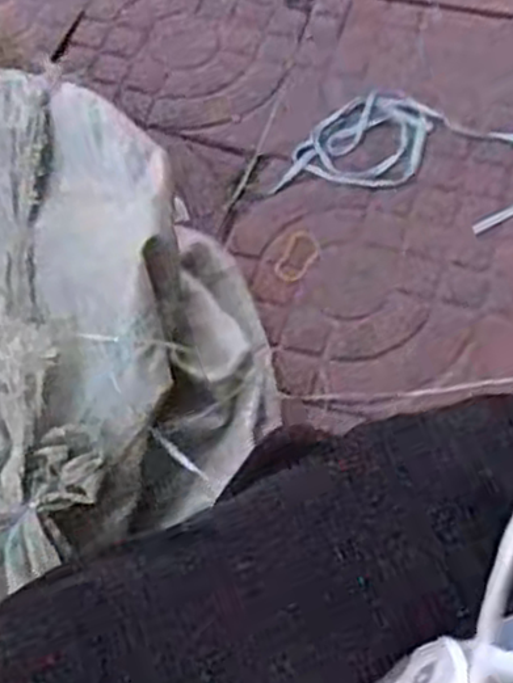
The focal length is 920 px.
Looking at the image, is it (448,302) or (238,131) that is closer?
(448,302)

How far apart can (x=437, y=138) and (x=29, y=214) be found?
0.419m

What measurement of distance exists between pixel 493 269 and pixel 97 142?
0.375m

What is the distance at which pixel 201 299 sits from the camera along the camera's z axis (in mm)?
775

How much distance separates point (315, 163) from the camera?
91.6 cm

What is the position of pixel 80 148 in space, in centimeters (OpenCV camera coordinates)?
(-15.0, -16.5, 77.4)

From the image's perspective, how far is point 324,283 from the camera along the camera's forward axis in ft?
2.781

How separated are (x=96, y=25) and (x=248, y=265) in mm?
354

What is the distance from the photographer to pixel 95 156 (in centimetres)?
77.0

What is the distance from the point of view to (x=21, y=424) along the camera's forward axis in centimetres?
63.9

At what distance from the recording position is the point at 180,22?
102.0 centimetres

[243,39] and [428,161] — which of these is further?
[243,39]

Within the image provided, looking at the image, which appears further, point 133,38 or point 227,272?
point 133,38

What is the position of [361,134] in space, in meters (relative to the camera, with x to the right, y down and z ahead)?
(0.107, -0.212, 0.931)

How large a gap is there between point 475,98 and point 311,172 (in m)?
0.194

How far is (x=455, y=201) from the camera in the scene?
89.0 centimetres

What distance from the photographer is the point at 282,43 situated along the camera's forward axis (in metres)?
1.001

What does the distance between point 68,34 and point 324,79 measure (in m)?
0.285

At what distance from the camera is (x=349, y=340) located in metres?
0.821

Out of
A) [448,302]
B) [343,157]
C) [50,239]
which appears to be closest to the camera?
[50,239]

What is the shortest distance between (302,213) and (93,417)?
1.067 feet

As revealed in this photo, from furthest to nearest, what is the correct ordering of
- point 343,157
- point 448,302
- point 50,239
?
point 343,157
point 448,302
point 50,239

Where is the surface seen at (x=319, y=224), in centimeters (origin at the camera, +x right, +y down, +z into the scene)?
(6.1, -11.3, 88.5)
